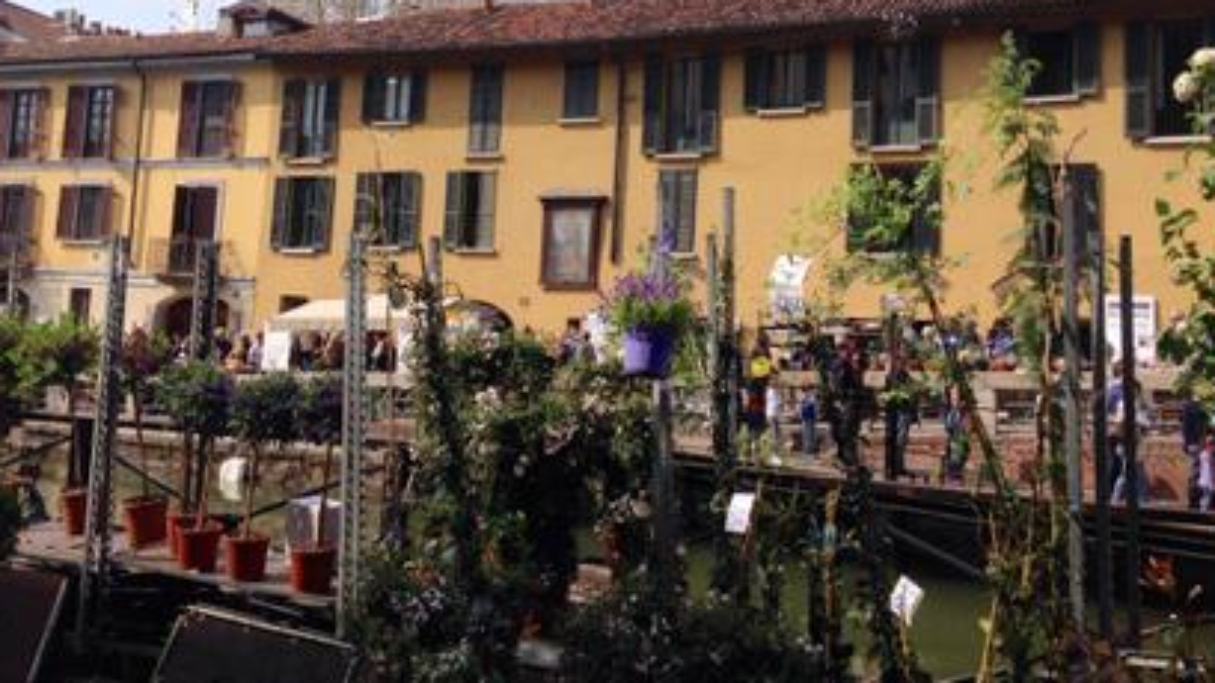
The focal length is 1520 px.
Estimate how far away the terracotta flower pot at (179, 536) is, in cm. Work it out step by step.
Edge pixels: (180, 511), (180, 560)
Physical size ~ 33.1 cm
Size in pixels = 560 - 511 = 49 px
Distance from the camera = focal length * physical size / size in pixels = 1520 * 33.1 / 49 = 1026.8 cm
